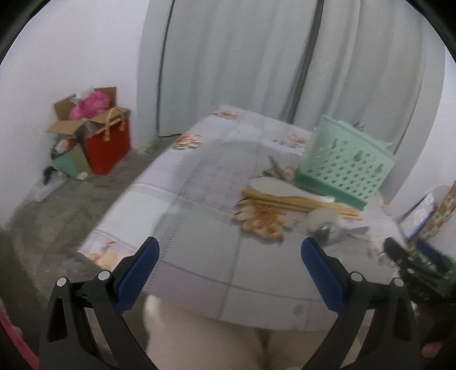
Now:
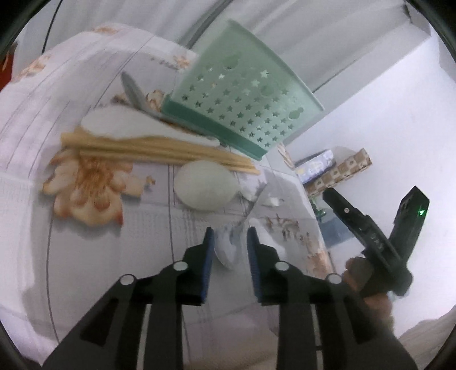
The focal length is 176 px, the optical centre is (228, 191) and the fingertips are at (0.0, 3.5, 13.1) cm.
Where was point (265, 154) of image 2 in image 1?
[365, 205]
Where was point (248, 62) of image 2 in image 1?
[343, 141]
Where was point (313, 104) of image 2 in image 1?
[389, 158]
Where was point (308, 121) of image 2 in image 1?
[389, 171]
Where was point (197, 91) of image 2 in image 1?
[316, 166]
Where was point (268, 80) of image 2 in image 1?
[357, 150]
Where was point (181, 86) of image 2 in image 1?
[305, 163]
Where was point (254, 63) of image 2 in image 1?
[347, 141]
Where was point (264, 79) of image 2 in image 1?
[355, 150]
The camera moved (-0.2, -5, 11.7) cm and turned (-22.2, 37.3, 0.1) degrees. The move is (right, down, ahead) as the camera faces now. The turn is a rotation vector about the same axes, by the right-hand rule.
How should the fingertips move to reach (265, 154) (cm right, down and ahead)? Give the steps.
In image 1: (365, 205)
Lens distortion: too large to triangulate
Depth ≈ 32.8 cm
Right of the camera ≈ 7.1 cm
Down from the camera ≈ -7.2 cm
Offset = (right, down, depth) − fingertips = (7.1, -7.2, 32.8) − (0.0, 3.5, 13.1) = (7.1, -10.7, 19.7) cm
Between the fingers? no
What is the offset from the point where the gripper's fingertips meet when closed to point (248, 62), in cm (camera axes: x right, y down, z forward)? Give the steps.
In image 1: (343, 141)
Lens distortion: too large to triangulate
Depth ≈ 16.4 cm
Right of the camera ≈ 2.4 cm
Down from the camera ≈ -15.1 cm
Offset = (right, down, depth) − fingertips = (2.4, -15.1, 16.4) − (0.0, 3.5, 13.1) = (2.4, -18.6, 3.3) cm
Between the fingers? no
